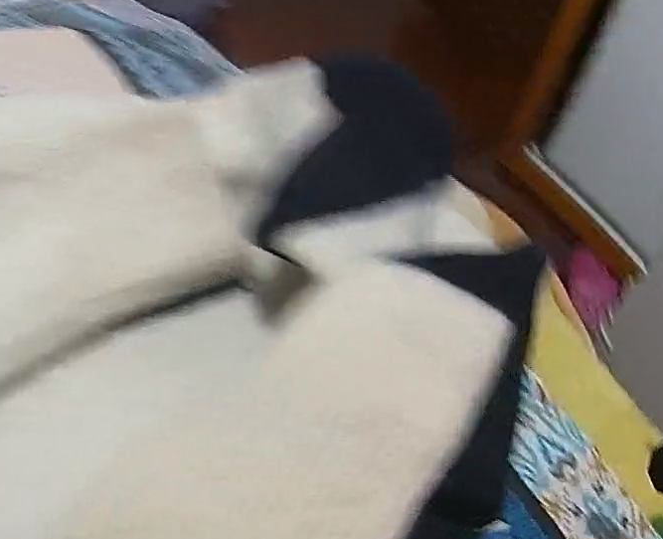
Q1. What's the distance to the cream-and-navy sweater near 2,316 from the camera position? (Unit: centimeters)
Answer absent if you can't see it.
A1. 17.6

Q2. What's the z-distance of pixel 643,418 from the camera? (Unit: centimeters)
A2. 27.9

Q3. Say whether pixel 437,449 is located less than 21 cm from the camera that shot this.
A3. yep

